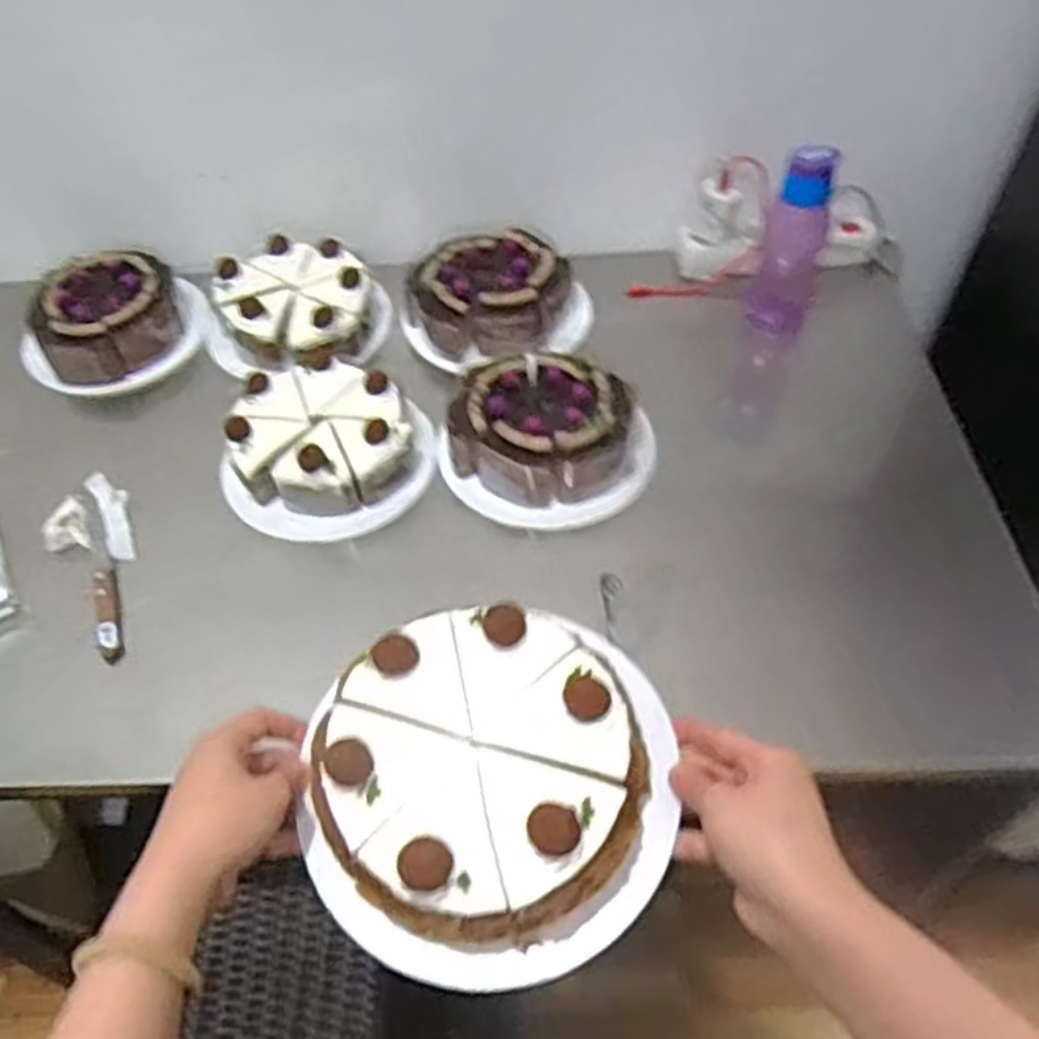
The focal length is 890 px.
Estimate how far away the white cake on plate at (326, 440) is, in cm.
87.9
